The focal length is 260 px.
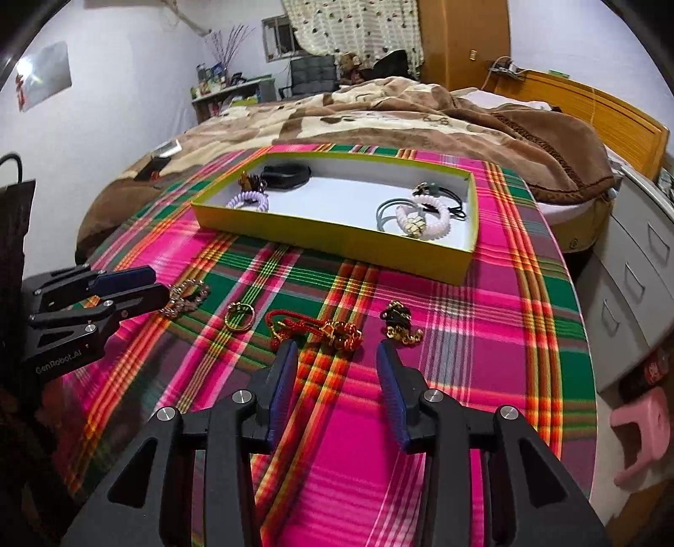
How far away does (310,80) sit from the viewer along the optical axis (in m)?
1.933

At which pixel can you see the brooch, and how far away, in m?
(187,296), 0.193 m

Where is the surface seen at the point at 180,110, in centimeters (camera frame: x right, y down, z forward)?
(-140.7, -156.4, 166.3)

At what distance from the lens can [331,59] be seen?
1774mm

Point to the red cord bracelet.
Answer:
[324, 328]

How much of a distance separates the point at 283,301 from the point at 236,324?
0.125ft

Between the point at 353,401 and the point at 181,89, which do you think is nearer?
the point at 353,401

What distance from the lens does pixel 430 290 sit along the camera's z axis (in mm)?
178

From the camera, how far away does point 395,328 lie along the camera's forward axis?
0.491ft

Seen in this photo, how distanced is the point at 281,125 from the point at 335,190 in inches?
26.90

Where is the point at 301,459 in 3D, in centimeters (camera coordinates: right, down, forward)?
(-1.7, 9.0, 10.9)

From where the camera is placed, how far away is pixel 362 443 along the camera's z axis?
113 mm

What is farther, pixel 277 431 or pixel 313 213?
pixel 313 213

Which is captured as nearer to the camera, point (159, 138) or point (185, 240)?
point (185, 240)

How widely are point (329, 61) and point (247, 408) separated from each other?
2.733 m

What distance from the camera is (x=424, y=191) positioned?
271mm

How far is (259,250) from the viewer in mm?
227

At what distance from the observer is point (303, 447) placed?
0.373ft

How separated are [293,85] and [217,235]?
2576 mm
